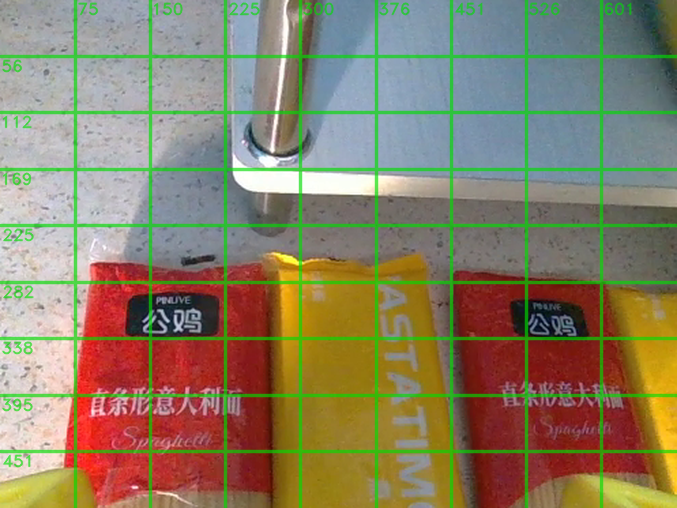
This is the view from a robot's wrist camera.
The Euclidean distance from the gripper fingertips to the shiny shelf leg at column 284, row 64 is 159 mm.
